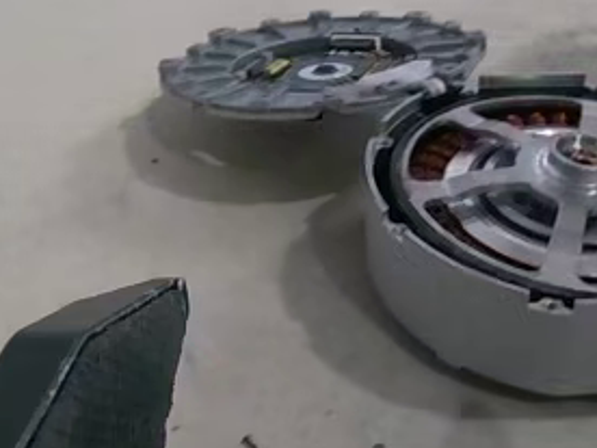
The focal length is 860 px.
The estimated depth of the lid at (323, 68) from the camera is 24.8cm.
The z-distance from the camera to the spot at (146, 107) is 27.1cm.
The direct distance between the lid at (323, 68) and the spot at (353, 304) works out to 8.4cm.
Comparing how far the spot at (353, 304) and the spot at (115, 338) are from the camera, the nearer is the spot at (115, 338).
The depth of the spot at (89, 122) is 26.5cm.
